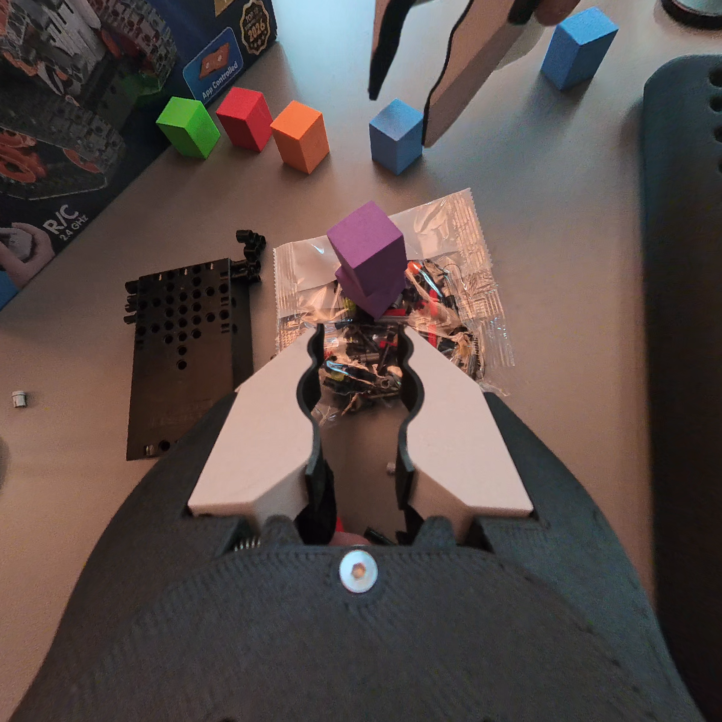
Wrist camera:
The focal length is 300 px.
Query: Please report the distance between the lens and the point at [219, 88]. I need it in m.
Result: 0.242 metres
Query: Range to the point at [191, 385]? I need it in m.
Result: 0.155 metres
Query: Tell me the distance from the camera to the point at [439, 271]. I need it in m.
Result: 0.177 metres
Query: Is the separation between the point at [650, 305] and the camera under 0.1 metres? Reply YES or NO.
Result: NO
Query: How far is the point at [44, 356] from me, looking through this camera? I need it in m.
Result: 0.200 metres
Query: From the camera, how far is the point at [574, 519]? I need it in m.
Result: 0.060 metres
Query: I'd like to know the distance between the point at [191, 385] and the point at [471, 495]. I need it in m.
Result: 0.144 metres
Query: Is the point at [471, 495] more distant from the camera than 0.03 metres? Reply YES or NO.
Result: YES
